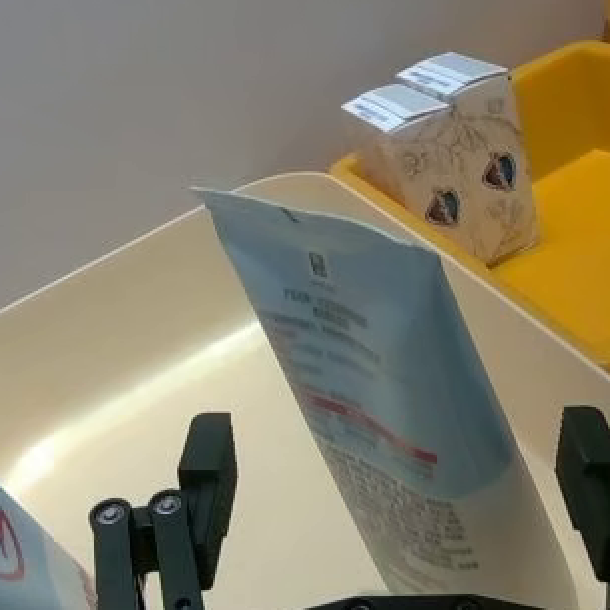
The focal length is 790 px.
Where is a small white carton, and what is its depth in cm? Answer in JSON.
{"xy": [477, 86], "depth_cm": 37.5}
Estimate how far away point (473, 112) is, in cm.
37.9
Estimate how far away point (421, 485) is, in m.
0.167
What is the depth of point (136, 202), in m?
0.414
